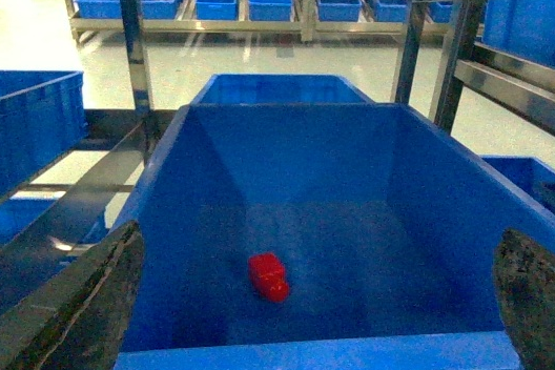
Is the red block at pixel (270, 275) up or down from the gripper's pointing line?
Move down.
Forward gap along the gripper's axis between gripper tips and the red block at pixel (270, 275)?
0.258 metres from the fingertips.
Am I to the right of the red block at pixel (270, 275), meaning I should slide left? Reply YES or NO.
YES
